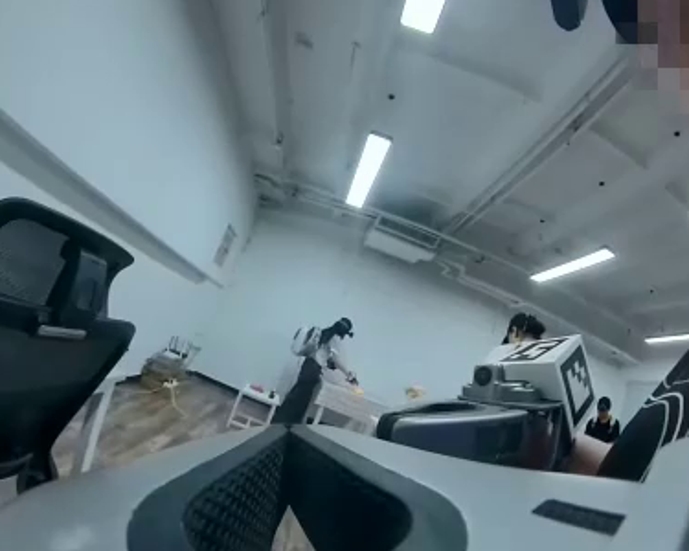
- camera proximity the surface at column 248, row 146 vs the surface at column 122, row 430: The surface at column 122, row 430.
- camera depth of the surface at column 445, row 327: 4.19 m.
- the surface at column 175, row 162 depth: 1.77 m.
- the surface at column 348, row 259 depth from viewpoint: 4.19 m.
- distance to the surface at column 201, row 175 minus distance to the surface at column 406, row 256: -1.84 m.
